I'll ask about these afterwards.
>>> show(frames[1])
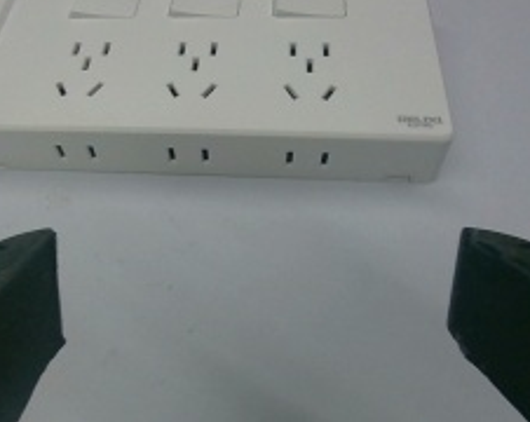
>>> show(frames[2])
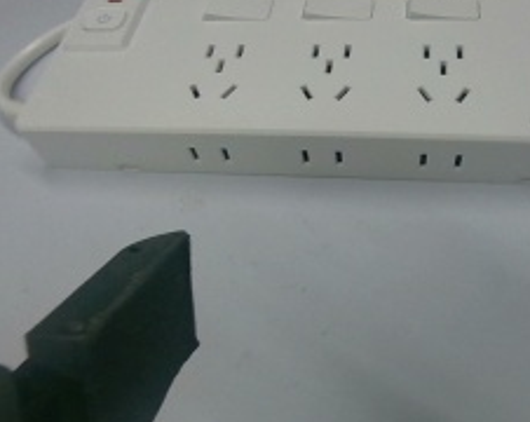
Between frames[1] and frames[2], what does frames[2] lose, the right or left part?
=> right
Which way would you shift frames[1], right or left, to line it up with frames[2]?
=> right
